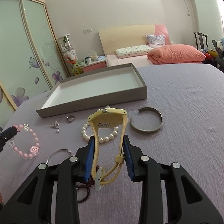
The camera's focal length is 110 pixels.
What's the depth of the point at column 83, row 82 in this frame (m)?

0.40m

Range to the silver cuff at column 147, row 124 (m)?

0.19m

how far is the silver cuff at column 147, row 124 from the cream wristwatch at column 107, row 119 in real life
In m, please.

0.10m

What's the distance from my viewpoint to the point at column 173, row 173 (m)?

0.05m

